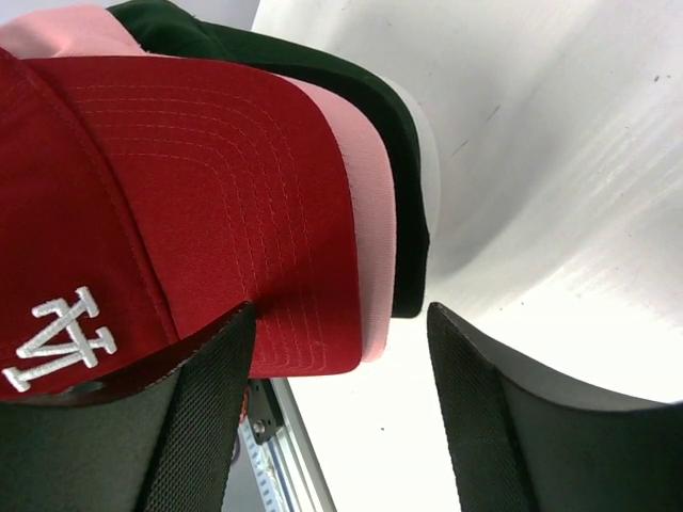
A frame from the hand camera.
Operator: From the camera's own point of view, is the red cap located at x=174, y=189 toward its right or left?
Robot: left
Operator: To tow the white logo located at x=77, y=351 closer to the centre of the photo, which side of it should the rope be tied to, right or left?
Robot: right
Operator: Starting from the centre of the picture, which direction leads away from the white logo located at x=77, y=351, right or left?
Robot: right
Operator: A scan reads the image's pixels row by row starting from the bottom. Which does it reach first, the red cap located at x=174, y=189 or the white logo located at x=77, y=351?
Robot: the white logo
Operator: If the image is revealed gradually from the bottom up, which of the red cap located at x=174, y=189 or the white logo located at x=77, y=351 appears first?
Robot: the white logo
